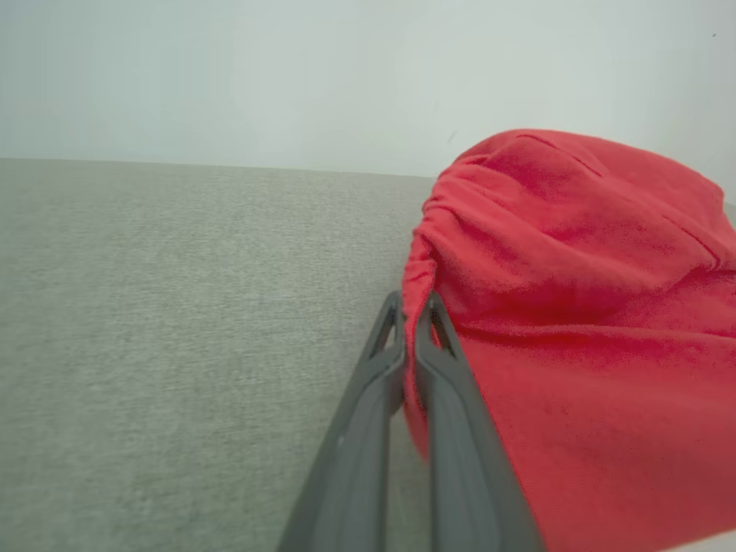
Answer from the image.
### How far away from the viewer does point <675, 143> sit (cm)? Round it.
57 centimeters.

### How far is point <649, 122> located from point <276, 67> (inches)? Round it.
22 inches.

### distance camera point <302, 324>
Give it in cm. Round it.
17 centimeters.

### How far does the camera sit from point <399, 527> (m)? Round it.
0.11 meters.

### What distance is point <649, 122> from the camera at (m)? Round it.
0.54 meters.

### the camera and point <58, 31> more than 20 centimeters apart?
Yep.

